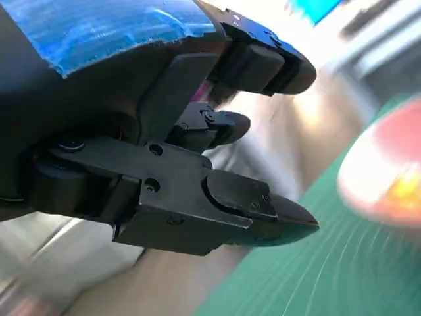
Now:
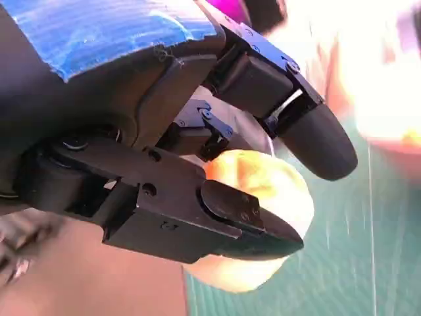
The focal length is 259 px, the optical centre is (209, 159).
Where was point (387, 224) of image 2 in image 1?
[410, 294]
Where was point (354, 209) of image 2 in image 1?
[368, 280]
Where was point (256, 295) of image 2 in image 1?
out of view
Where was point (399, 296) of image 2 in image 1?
out of view
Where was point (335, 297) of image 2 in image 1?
out of view
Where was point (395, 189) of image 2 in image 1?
[398, 248]
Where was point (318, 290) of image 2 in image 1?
out of view
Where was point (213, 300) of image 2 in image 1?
out of view
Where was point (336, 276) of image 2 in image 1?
out of view
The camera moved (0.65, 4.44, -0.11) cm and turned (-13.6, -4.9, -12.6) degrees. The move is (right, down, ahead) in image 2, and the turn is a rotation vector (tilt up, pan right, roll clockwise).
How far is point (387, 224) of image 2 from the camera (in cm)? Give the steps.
Match in image 1: (410, 294)
Lens distortion: small
Without the rotation = (410, 294) rotated by (13.6, 4.9, 12.6) degrees = (396, 269)
Parallax in y = 269 - 224 = 45 px
Pixels from centre = 269 - 159 = 110 px
Depth = (focal length * move down - pixels from centre * move ahead) / parallax = (259 * 4.44 - 110 * (-0.11)) / 45 = (1149.96 - (-12.1)) / 45 = 1162.06 / 45 = 25.8 cm
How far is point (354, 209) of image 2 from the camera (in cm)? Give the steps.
Match in image 1: (368, 280)
Lens distortion: small
Without the rotation = (368, 280) rotated by (13.6, 4.9, 12.6) degrees = (360, 248)
Parallax in y = 248 - 209 = 39 px
Pixels from centre = 248 - 159 = 89 px
Depth = (focal length * move down - pixels from centre * move ahead) / parallax = (259 * 4.44 - 89 * (-0.11)) / 39 = (1149.96 - (-9.79)) / 39 = 1159.75 / 39 = 29.7 cm
